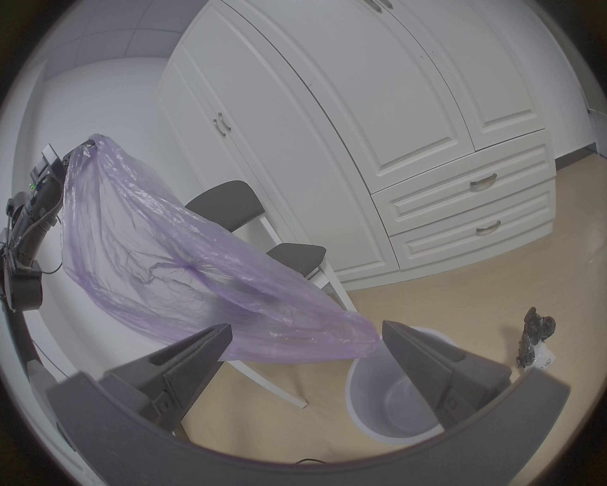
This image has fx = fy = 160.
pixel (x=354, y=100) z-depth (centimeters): 40.5
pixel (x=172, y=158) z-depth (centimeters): 92.9
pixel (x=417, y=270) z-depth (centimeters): 63.1
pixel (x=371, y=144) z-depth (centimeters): 46.3
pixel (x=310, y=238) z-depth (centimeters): 76.5
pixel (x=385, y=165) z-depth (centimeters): 48.1
